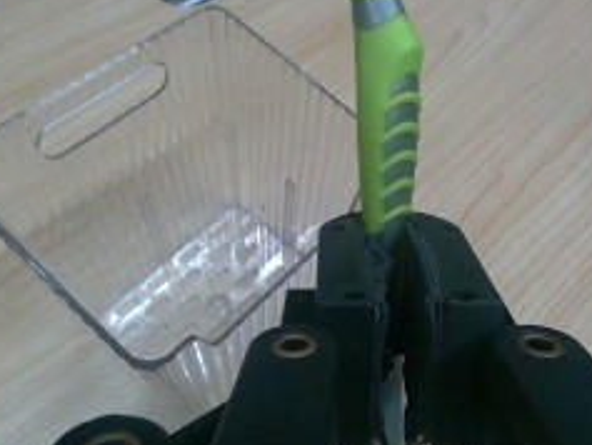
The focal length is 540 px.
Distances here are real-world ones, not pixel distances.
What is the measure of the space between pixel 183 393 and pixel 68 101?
0.336 ft

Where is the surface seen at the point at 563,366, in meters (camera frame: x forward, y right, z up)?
(0.065, 0.034, -0.018)

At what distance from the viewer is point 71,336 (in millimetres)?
257

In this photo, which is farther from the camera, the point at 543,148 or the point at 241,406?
the point at 543,148

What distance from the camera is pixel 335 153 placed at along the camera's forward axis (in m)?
0.223

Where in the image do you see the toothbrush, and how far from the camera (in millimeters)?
(385, 103), 87 millimeters

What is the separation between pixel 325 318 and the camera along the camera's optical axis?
7.9 cm

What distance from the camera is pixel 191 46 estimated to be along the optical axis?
21.4 centimetres

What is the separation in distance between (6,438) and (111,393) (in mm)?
44

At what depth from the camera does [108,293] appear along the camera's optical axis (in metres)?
0.262

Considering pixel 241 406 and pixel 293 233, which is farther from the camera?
pixel 293 233

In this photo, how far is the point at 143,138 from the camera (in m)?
0.221

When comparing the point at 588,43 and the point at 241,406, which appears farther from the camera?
the point at 588,43

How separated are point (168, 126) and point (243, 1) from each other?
0.211 m

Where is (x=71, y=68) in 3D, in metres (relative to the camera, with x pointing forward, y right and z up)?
(0.356, -0.141, 0.097)

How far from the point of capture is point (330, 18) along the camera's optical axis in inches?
15.52

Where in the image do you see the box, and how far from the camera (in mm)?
[143,216], 249 mm

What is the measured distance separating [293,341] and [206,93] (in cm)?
17.8

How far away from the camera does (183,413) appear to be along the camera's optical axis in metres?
0.202
